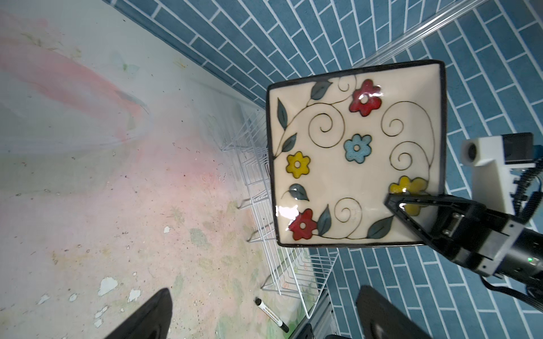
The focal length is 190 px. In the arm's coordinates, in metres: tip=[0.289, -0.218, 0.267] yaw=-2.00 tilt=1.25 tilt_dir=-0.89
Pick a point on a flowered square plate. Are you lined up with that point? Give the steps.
Flowered square plate: pixel (357, 125)
Going straight down, the gripper lands at: (86, 305)
Offset right in the image ≈ 0.110 m
Offset up in the image ≈ 0.170 m
Image right, in the arm's axes = (cos(yaw), sin(yaw)) = (cos(-2.00), sin(-2.00)) = (-0.416, -0.909)
Image up, in the arm's axes = (-sin(yaw), cos(yaw)) = (0.909, -0.416)
Move = offset right · image right + offset up · image up = 0.110 · (-0.416, -0.909) + 0.170 · (0.909, -0.416) = (0.109, -0.171) m
Target = tip + move = (0.289, -0.218) + (0.109, -0.171) = (0.398, -0.389) m
Length of the move = √(0.109² + (-0.171)²) = 0.203 m
Lined up (within 0.02 m)? 0.203 ≥ 0.02, so no
